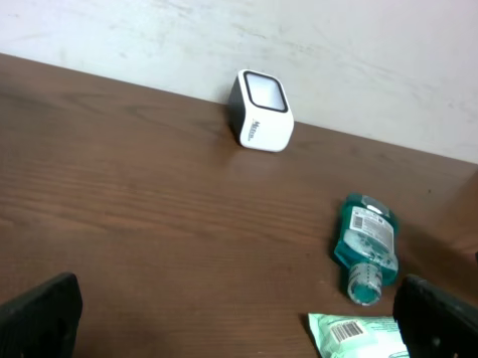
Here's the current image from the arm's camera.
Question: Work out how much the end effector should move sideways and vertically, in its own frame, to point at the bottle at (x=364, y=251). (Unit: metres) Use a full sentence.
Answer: The in-plane displacement from the gripper axis to the bottle at (x=364, y=251) amounts to 0.139 m to the right and 0.154 m down.

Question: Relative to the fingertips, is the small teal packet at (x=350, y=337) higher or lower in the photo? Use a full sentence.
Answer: In the photo, the small teal packet at (x=350, y=337) appears lower than the fingertips.

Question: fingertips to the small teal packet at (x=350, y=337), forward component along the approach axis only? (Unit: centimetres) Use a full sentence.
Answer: The along-axis distance from the fingertips to the small teal packet at (x=350, y=337) works out to 11.2 cm.

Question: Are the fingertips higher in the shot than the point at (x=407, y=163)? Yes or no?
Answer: No.

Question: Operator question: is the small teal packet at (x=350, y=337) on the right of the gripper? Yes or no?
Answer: yes

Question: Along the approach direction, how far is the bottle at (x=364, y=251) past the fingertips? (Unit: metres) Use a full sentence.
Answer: The remaining forward travel before the fingers are even with the bottle at (x=364, y=251) is 0.210 m.

